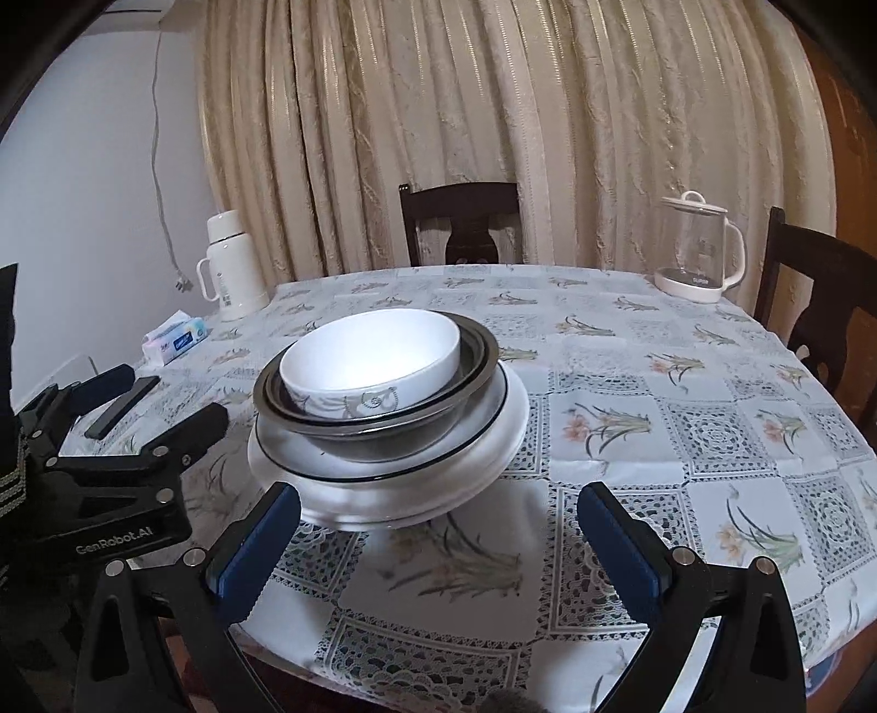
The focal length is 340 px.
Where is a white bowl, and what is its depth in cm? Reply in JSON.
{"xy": [382, 360], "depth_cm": 24.3}
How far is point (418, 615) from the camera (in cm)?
14.0
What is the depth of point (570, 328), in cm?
40.7
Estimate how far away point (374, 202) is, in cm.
93.9
